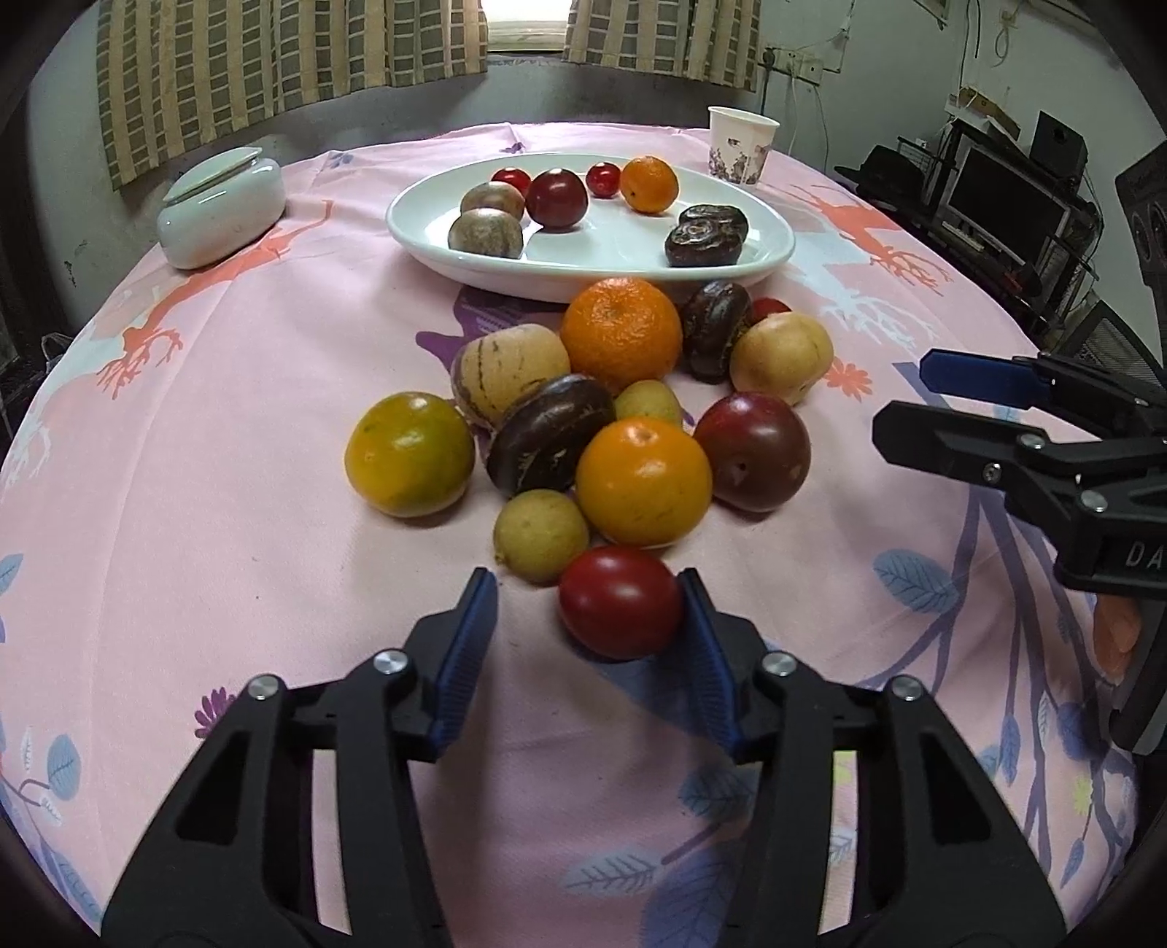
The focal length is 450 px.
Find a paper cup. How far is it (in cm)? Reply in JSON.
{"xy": [741, 143], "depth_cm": 33.0}
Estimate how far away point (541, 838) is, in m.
0.082
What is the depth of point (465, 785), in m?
0.089
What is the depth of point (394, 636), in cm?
11.4
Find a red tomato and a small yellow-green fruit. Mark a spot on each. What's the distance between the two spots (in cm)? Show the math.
Red tomato: pixel (621, 602), depth: about 10.1 cm
Small yellow-green fruit: pixel (540, 537), depth: about 11.5 cm
Difference across the image: about 2.4 cm
Depth difference = 11.5 - 10.1 = 1.4 cm
Distance = sqrt(difference across the image^2 + depth difference^2) = sqrt(2.4^2 + 1.4^2) = 2.8 cm
